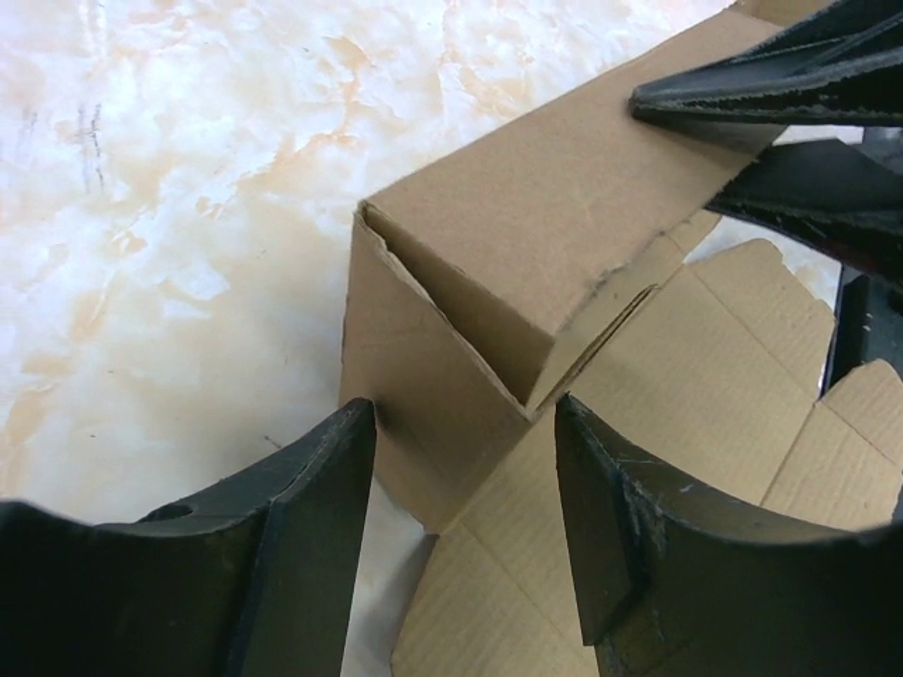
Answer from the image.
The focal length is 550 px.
(1) Would the gripper have to move left or right to meet the box at [518, 275]?
A. right
B. left
Solution: A.
